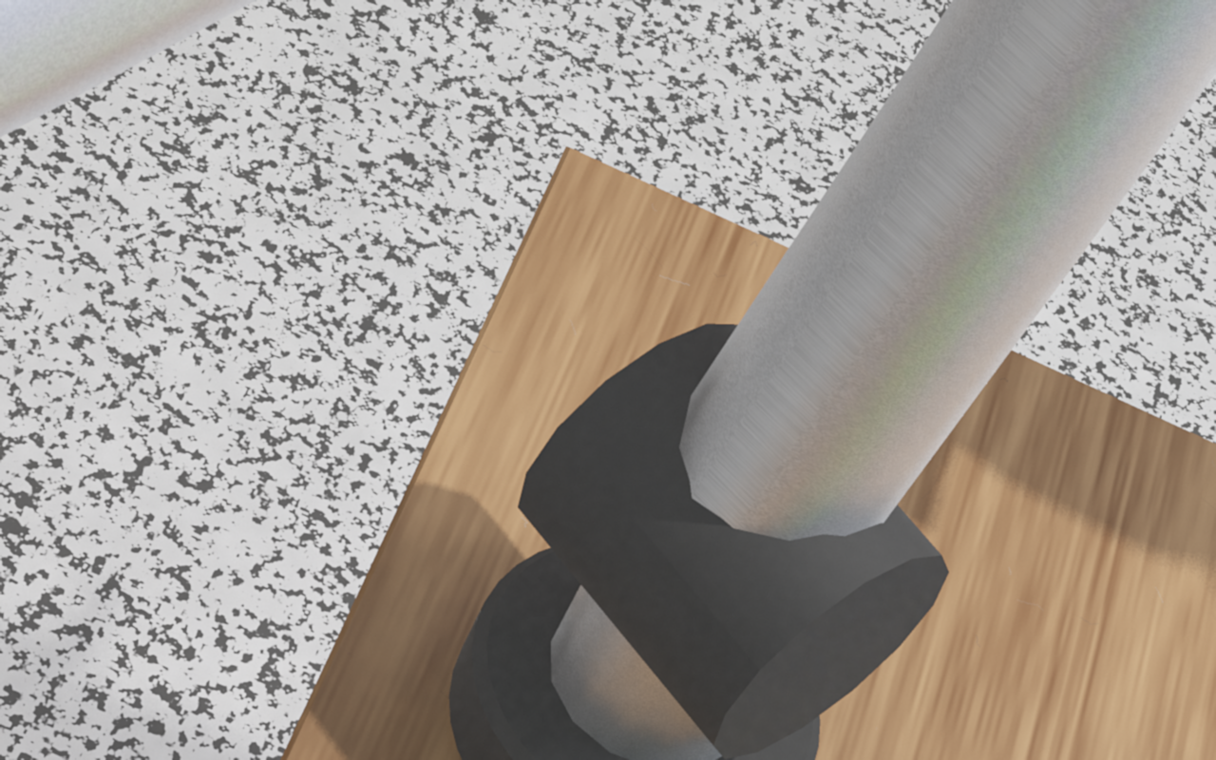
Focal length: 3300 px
Of point (754,642) and point (456,276), the one farther from the camera is point (456,276).
Point (782,234) is farther from the camera than point (524,396) by 1.23 m.
The real-world distance between point (456,276) and point (598,727) is approximately 1.25 m.
Straight-line distance, point (1048,277) to point (798,617): 0.13 m.
The camera is separated from point (1048,277) by 0.94 m.
The z-distance from the camera to point (598,727) is 1.08 m.
